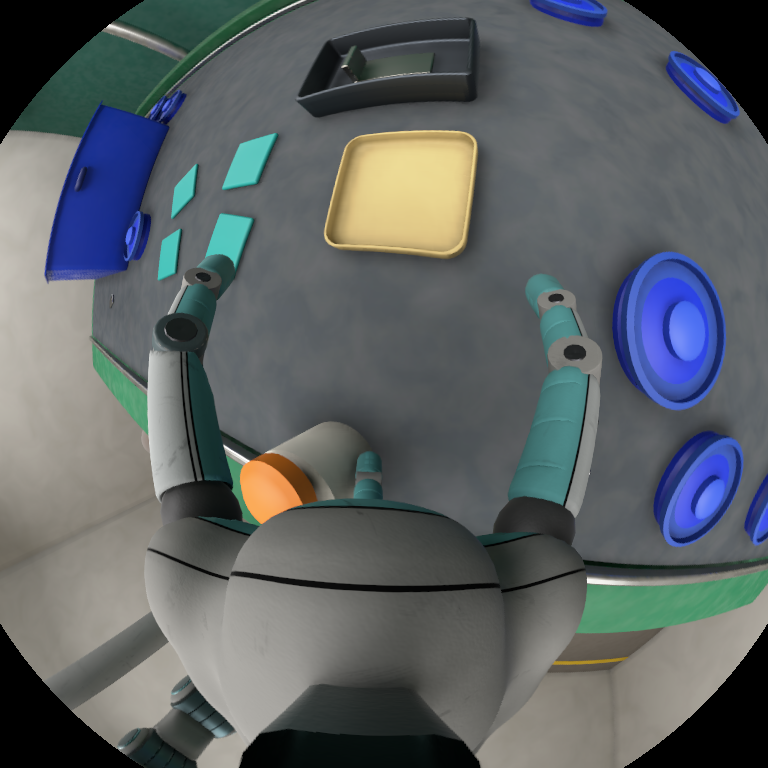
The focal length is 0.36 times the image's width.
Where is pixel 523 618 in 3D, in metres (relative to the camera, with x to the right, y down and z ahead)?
(0.026, 0.043, 0.032)

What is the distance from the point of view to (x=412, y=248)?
7.87 inches

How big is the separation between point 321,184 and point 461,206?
0.505 feet

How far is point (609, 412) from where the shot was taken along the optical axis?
0.18 m

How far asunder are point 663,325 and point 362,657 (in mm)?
251

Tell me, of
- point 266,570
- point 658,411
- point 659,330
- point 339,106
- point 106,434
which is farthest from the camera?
point 106,434

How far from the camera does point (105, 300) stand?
581 millimetres

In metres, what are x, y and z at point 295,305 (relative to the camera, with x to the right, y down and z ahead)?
(-0.093, -0.083, 0.269)

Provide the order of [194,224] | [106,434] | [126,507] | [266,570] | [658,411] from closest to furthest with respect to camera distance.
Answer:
[266,570] → [658,411] → [194,224] → [106,434] → [126,507]

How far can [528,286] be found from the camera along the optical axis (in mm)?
129

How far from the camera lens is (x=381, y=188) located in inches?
8.32

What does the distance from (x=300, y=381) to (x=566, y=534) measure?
0.893ft

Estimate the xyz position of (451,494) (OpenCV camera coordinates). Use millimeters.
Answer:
(65, 107, 243)

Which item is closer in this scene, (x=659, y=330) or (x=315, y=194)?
(x=659, y=330)

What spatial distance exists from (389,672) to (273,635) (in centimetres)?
1.3

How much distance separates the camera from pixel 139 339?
0.45 meters

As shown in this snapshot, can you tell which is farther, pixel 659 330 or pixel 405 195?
pixel 405 195

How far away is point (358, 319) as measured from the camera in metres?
0.25

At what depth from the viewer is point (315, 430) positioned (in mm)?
250

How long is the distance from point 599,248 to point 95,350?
1623mm

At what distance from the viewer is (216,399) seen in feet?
1.14

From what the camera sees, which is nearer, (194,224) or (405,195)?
(405,195)

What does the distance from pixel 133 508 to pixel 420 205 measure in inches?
146.87
